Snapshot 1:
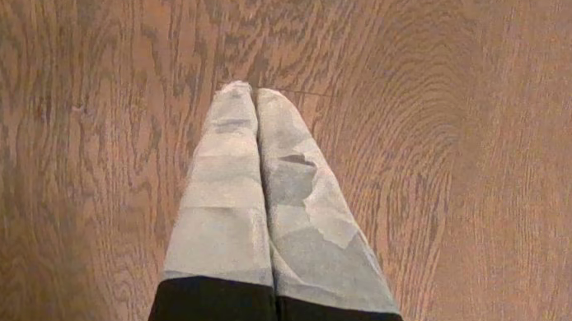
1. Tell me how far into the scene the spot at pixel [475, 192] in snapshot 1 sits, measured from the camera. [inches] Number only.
25.5
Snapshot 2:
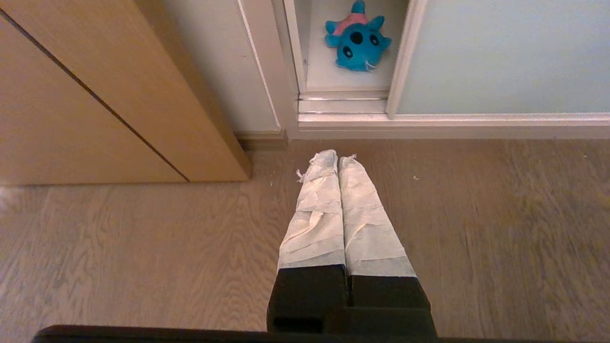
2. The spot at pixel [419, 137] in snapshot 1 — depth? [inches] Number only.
24.6
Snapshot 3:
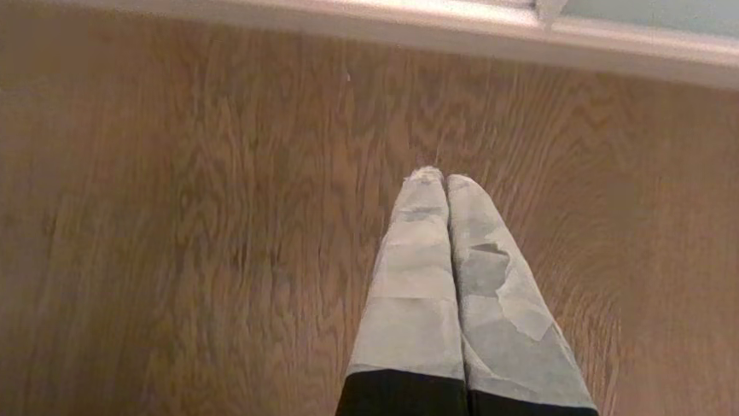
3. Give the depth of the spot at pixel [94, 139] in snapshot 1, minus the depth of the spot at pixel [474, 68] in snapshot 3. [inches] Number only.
-5.0
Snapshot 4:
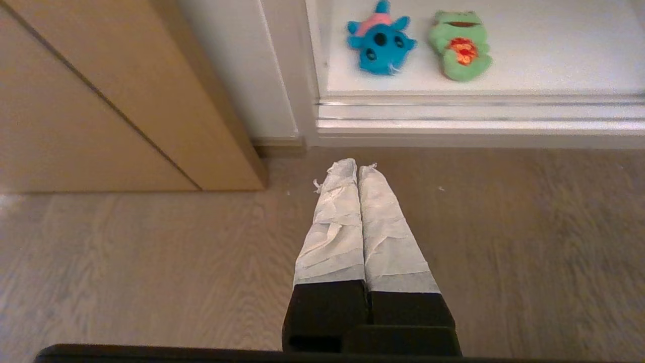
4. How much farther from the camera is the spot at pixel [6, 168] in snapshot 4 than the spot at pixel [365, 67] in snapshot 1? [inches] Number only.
4.2
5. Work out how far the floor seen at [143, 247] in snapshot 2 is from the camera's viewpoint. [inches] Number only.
30.8
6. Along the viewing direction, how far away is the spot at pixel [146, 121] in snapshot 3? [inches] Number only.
26.8
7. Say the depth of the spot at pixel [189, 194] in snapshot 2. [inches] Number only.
32.7
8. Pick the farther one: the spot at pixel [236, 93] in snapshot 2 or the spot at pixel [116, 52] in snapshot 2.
spot at pixel [236, 93] in snapshot 2
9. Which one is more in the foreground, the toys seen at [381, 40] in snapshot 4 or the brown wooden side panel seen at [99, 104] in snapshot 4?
brown wooden side panel
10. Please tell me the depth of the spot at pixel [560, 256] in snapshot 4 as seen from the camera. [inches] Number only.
27.6
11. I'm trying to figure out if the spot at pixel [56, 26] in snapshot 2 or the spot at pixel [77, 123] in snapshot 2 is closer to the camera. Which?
spot at pixel [56, 26] in snapshot 2
